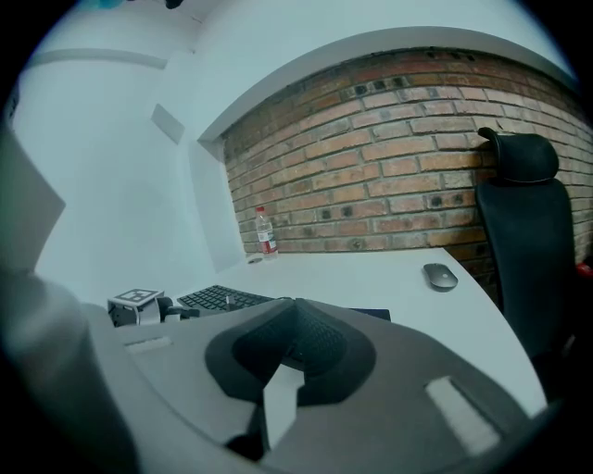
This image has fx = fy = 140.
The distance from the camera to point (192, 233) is 65.7 centimetres.
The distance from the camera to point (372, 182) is 41.1 centimetres.
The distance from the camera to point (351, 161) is 42.4 centimetres.
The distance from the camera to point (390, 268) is 34.2 centimetres.
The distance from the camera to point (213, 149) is 65.3 centimetres.
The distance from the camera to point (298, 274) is 42.8 centimetres.
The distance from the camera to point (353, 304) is 25.8 centimetres.
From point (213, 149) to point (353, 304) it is 94.6 centimetres.
